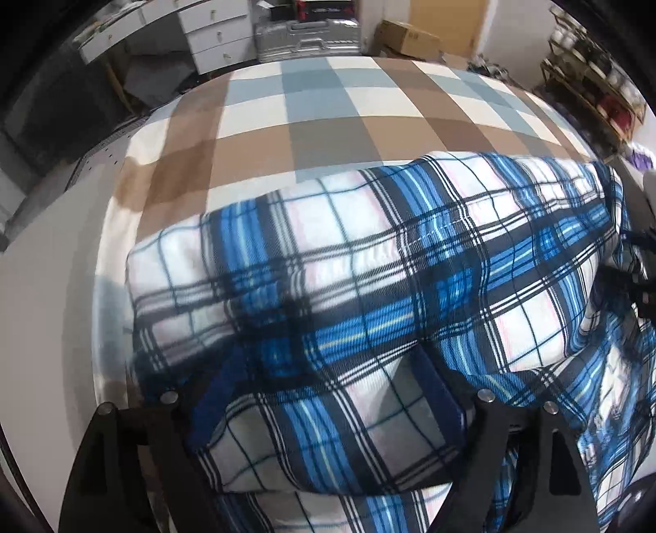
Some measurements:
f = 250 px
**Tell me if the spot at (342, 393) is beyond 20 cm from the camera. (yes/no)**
no

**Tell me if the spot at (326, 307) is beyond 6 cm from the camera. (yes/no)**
yes

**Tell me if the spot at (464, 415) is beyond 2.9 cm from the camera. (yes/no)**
yes

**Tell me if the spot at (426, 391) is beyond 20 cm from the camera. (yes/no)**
no

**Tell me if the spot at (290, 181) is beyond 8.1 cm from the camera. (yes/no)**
yes

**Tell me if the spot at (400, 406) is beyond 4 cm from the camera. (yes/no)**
yes

